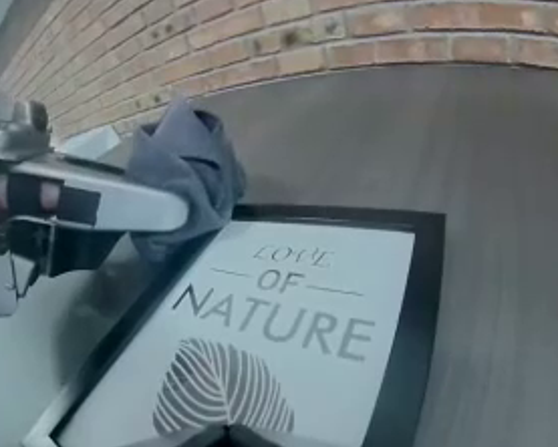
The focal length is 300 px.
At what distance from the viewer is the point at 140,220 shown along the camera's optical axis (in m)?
0.163

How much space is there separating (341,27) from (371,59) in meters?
0.088

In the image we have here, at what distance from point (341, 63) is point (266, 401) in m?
0.684

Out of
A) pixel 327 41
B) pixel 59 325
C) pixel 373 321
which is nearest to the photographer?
pixel 373 321

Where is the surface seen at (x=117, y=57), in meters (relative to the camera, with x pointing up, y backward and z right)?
(0.585, -0.901, -0.517)

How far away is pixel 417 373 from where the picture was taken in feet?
0.335

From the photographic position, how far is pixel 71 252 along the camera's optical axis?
0.603 ft

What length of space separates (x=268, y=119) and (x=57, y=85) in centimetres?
130.3

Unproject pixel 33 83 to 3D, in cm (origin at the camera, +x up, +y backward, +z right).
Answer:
(78.3, -122.6, -121.2)

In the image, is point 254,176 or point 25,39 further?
point 25,39

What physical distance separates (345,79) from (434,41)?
18.4 centimetres

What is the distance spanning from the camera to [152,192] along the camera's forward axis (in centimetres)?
16.4

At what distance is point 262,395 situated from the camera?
0.356 feet

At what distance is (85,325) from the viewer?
17.2cm

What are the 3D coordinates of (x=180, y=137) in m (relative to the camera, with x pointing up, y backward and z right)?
(0.055, -0.184, -0.060)

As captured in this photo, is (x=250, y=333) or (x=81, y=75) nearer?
(x=250, y=333)

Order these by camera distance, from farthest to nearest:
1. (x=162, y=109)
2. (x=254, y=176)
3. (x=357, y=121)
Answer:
(x=162, y=109) > (x=357, y=121) > (x=254, y=176)

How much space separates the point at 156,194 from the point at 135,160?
4.3 centimetres

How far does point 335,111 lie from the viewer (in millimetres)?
409

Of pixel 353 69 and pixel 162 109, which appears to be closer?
pixel 353 69

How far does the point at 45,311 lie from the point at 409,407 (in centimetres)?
26.1

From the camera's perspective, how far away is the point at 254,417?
0.332 feet

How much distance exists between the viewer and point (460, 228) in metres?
0.174
